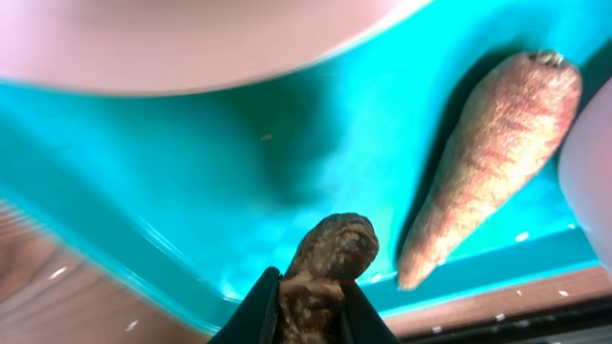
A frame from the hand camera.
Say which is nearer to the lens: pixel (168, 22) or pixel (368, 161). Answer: Pixel (168, 22), by the look of it.
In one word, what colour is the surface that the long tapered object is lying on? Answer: Blue
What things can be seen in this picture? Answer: There is a blue tray, a carrot-shaped object, a small brown object, black gripper fingers and parts of pale pinkish objects.
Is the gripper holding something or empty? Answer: It appears to be holding a small brown object between its black fingers.
